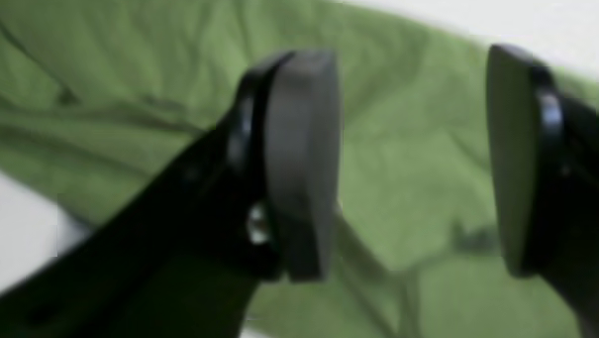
Which is more close to camera, the spot at (163,316) or the T-shirt @ (98,37)? The spot at (163,316).
